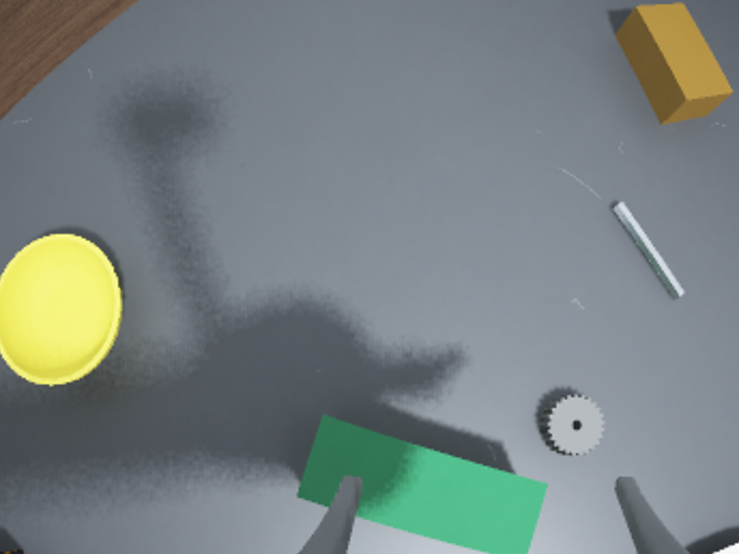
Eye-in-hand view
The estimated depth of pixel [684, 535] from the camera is twelve inches.
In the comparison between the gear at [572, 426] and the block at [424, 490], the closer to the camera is the block.
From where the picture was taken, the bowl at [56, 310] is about thirteen inches away.
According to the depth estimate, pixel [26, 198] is thirteen inches from the camera.
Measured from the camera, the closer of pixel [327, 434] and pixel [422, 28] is pixel [327, 434].
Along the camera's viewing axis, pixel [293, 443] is twelve inches out.
